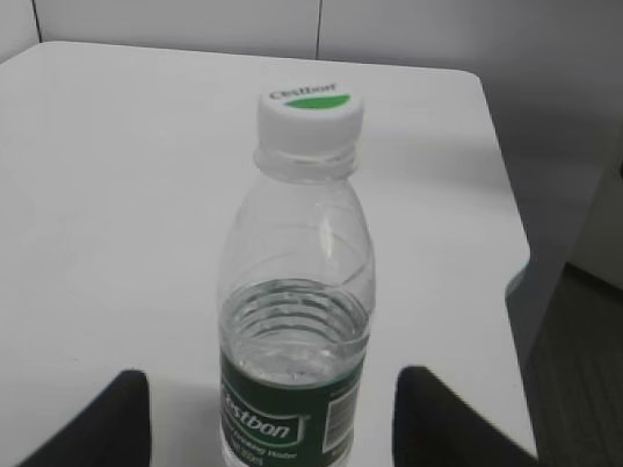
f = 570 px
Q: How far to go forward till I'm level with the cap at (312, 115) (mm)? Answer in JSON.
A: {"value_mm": 62}
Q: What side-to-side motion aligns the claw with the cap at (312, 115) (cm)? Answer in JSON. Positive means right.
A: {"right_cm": 1.1}
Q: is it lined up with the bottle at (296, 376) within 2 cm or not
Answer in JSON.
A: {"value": false}
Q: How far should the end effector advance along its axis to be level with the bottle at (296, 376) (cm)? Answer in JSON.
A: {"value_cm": 7.0}
